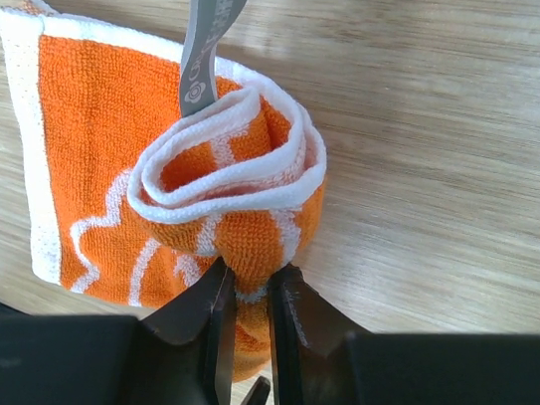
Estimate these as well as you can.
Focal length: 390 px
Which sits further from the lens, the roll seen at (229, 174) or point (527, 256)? point (527, 256)
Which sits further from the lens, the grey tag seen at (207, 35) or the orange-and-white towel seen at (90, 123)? orange-and-white towel
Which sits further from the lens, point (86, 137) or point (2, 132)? point (2, 132)
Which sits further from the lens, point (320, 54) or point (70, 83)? point (70, 83)
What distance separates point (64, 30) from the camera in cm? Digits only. 13.5
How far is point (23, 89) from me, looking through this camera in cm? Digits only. 15.1
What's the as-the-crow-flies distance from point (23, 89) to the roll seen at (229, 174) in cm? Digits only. 10.3
